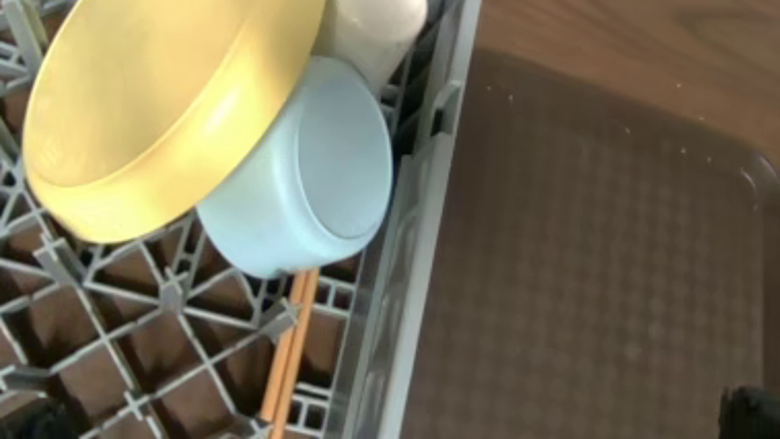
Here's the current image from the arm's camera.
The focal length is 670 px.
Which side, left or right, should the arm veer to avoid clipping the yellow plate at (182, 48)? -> Right.
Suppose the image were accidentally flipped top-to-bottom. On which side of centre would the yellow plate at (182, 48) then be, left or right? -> Left.
